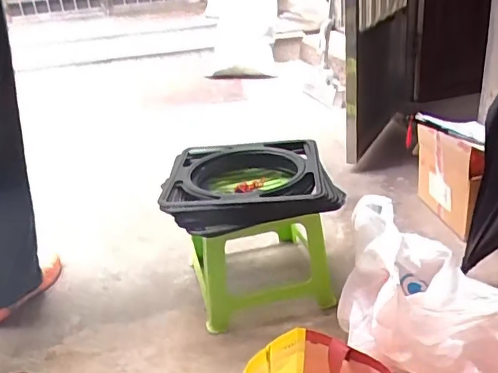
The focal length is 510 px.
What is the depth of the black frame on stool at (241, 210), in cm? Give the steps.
Edge pixels: (157, 201), (323, 165)
Real size across the line of sight ≈ 37.0 cm
Size in pixels = √((323 - 157)² + (201 - 165)²) = 170 px
Distance = focal length × real size / size in pixels = 510 × 37.0 / 170 = 111.0 cm
